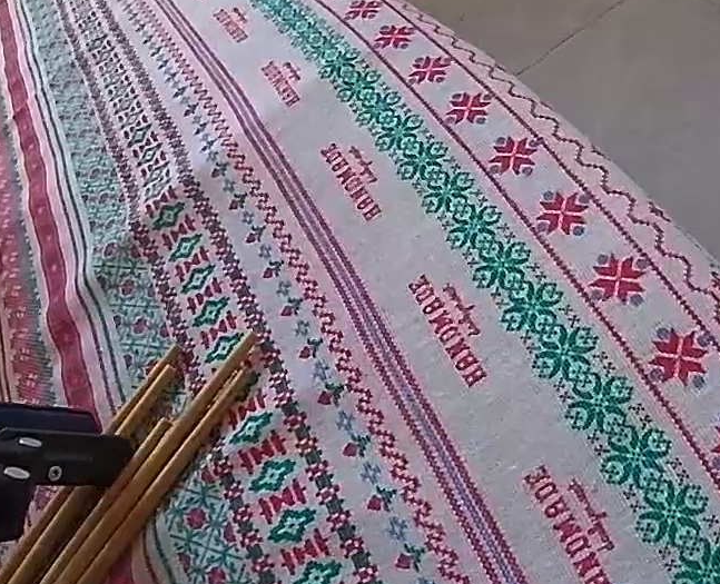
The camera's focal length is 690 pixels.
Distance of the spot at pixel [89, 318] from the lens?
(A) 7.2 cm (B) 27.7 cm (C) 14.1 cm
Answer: B
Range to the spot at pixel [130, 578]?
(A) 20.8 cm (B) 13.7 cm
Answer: A
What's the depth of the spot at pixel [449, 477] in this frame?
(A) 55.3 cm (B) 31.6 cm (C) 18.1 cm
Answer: C
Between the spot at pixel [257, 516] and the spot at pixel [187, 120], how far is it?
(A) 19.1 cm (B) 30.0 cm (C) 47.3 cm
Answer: A
